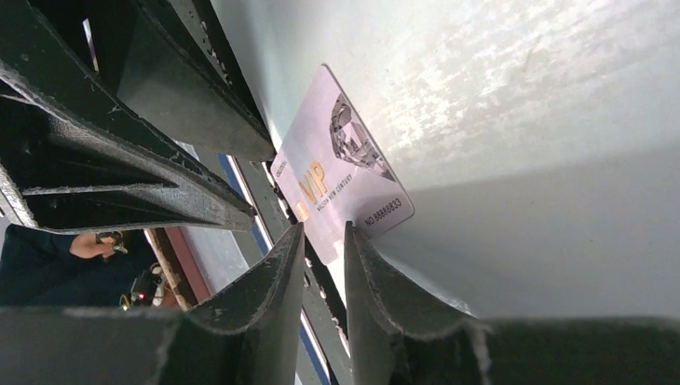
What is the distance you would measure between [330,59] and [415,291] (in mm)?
72

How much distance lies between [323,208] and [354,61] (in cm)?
7.1

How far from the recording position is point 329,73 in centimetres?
12.4

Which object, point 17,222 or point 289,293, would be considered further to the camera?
point 17,222

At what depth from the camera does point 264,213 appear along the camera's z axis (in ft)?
0.754

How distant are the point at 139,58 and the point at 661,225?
0.169 m

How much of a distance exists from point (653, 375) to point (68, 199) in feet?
0.579

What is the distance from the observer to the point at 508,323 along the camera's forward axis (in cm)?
3.3

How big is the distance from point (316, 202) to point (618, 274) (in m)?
0.115

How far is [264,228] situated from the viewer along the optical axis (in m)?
0.244

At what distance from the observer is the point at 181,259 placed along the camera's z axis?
1.929ft

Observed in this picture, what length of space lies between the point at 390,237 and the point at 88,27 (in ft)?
0.454

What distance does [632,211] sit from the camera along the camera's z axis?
68 millimetres

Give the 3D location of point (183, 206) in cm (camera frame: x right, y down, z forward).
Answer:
(-6.2, 0.6, 15.7)

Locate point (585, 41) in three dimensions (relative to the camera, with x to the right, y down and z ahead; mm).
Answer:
(38, -24, 63)

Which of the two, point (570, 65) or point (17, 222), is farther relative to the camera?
point (17, 222)

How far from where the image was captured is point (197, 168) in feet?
0.474

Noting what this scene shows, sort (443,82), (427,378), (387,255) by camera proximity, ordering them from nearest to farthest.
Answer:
(427,378)
(443,82)
(387,255)

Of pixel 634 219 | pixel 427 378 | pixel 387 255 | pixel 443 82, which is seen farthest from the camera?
pixel 387 255

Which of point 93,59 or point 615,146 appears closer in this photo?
point 615,146

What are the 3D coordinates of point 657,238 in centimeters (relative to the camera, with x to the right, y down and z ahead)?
(5.2, 0.7, 6.7)

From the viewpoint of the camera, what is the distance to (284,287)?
3.46 inches

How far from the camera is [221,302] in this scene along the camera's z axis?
7.9 centimetres
